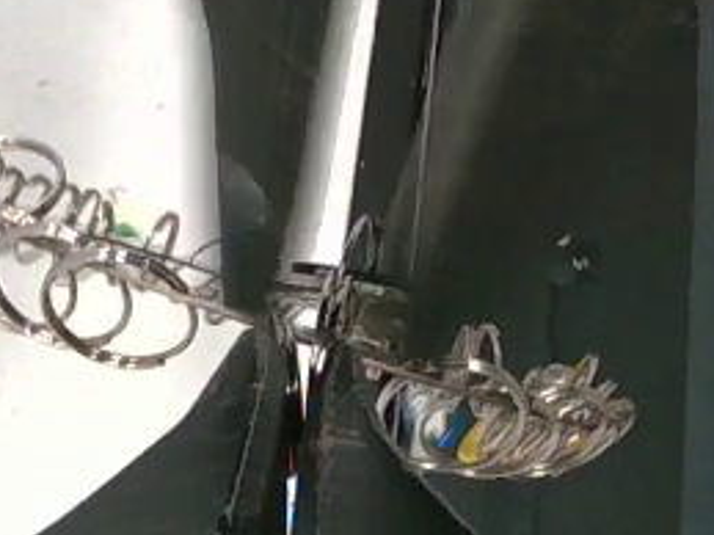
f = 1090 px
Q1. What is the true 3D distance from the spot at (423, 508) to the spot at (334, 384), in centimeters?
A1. It's about 3.6cm.

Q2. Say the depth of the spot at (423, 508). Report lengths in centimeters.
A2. 8.9cm.

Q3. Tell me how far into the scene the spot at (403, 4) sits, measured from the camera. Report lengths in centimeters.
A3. Roughly 53.1cm.

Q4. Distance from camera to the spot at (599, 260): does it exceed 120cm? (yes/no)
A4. no

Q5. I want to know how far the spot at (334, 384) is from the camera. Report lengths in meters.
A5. 0.123m or so.

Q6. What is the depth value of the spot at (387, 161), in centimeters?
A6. Around 51.3cm.

